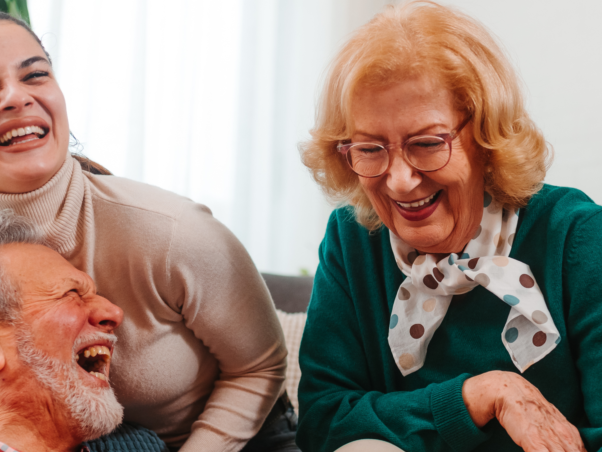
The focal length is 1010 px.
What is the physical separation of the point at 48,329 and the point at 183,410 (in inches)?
17.5

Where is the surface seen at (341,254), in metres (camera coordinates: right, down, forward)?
(0.06, 0.04, 1.53)

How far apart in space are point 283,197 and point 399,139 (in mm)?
2520

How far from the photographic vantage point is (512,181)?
1365 millimetres

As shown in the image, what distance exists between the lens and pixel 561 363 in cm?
130

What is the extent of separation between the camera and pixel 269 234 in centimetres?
379

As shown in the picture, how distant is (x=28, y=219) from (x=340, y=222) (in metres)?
0.47

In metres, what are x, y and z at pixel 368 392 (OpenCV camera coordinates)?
(0.10, 0.24, 1.42)

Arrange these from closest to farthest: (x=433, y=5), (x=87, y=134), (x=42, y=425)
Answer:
(x=42, y=425), (x=433, y=5), (x=87, y=134)

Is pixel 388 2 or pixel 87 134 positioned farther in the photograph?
pixel 388 2

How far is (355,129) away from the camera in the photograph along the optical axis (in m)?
1.39

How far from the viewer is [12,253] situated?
124 cm

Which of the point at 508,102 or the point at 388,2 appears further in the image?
the point at 388,2

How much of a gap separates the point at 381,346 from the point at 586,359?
32cm

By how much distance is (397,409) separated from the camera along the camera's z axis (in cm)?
132

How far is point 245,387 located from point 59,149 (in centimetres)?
46

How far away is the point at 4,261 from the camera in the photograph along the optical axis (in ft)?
4.04

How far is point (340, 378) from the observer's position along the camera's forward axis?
1.46 metres

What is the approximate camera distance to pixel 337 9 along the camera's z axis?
4017 millimetres

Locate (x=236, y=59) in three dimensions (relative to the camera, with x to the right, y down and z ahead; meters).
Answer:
(-0.24, -0.60, 3.77)

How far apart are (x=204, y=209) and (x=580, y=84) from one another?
87.1 inches

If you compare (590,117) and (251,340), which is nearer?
(251,340)

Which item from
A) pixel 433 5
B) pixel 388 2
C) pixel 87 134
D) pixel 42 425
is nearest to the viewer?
pixel 42 425
